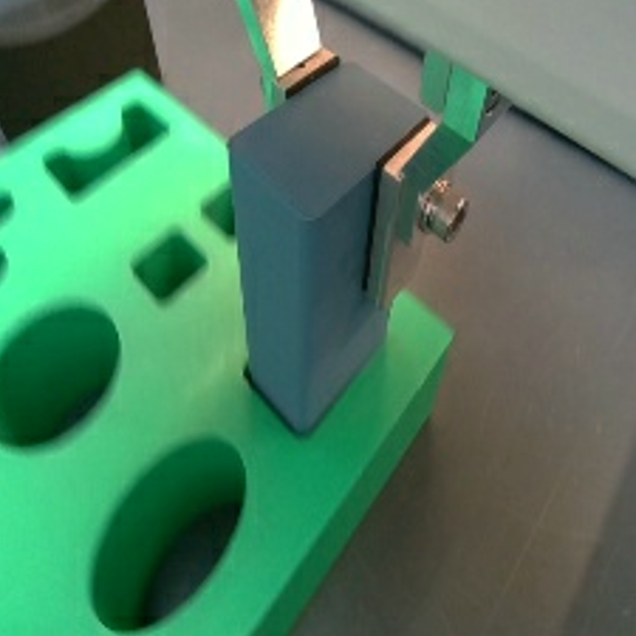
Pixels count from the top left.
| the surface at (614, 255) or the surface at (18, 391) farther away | the surface at (614, 255) |
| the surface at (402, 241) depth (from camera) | 123 millimetres |
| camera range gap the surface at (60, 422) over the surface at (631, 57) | 157 millimetres |
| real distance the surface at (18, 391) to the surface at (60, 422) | 29 millimetres |
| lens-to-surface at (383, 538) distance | 191 millimetres |
